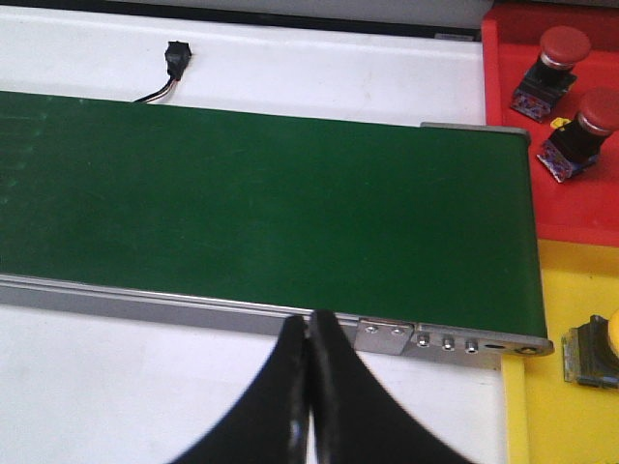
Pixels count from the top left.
<question>Should the gripper head left in the camera's view if it wants to get sideways closer to the red button located at (566,45)? Format: JSON</question>
<answer>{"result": "no"}</answer>
<question>Assuming x increases rightward, does the red tray located at (576,210) have a smaller x-coordinate than the image's centre pixel? Format: JSON</question>
<answer>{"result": "no"}</answer>
